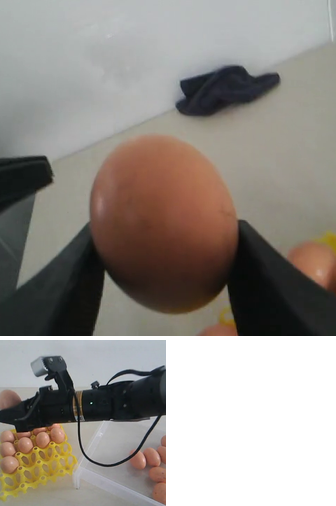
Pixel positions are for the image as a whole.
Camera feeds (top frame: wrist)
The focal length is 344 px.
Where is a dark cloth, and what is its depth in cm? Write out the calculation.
Position in the image: (225, 87)
Edge pixels: (175, 104), (273, 72)
Span in the image = sqrt((273 - 175)^2 + (104 - 72)^2) = 103 px
Actual span ≈ 21.3 cm
Depth = focal length * actual span / span in the image = 344 * 21.3 / 103 = 71.1 cm
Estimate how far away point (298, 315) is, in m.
0.066
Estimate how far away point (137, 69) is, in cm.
70.0
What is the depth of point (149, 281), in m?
0.091
